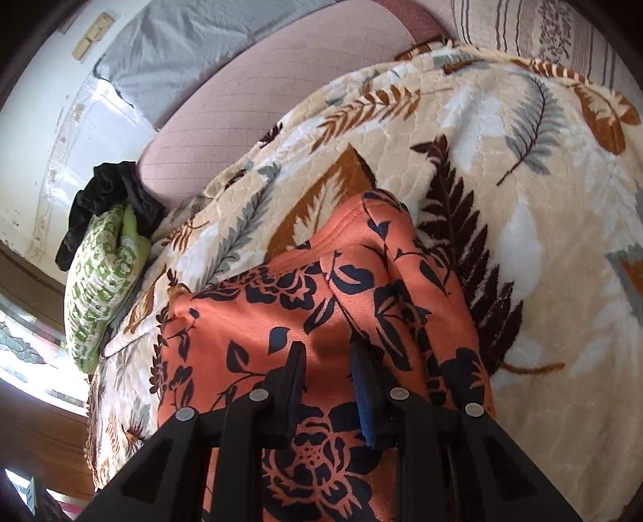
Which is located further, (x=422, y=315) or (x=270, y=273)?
(x=270, y=273)

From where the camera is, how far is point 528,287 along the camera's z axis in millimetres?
108

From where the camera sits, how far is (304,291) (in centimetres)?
14.4

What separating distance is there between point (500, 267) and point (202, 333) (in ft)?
0.715

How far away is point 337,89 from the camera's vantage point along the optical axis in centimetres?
32.1

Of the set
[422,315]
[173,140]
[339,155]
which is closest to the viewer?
[422,315]

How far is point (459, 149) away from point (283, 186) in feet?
0.675

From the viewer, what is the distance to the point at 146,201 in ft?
1.349

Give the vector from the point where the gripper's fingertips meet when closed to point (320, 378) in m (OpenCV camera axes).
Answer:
(-0.004, 0.009, -0.019)

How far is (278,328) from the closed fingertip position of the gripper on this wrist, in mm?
32

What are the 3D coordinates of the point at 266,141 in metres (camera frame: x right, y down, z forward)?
(-0.107, -0.252, 0.379)

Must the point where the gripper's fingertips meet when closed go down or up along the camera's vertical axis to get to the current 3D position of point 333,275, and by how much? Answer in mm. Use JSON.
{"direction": "up", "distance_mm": 40}

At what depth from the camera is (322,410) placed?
100mm

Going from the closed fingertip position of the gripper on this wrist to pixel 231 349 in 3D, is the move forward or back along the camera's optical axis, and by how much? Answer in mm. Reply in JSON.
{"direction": "forward", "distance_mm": 25}

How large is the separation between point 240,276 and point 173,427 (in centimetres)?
14.0

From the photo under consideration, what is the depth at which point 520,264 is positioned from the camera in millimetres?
116

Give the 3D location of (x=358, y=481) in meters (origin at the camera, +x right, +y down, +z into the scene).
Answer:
(0.013, 0.078, 0.073)

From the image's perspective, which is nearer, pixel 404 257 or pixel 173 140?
pixel 404 257

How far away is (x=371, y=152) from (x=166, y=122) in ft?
1.760

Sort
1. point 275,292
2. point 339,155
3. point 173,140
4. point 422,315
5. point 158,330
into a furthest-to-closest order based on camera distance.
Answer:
point 173,140, point 158,330, point 339,155, point 275,292, point 422,315

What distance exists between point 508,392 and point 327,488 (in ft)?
0.334

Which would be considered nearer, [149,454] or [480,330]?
[149,454]

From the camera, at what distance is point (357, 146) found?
249 mm

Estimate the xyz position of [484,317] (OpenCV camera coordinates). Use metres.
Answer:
(0.091, 0.019, 0.120)

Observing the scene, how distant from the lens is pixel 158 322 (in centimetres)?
31.6

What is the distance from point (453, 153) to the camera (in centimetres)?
17.4

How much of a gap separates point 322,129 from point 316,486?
0.379m
